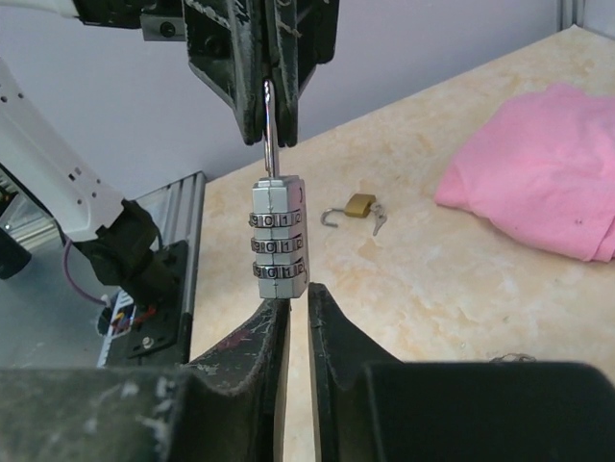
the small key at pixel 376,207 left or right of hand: right
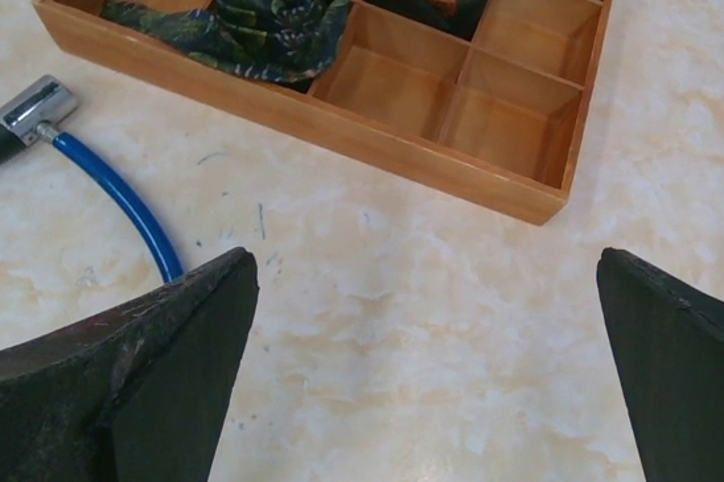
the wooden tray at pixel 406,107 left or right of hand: left
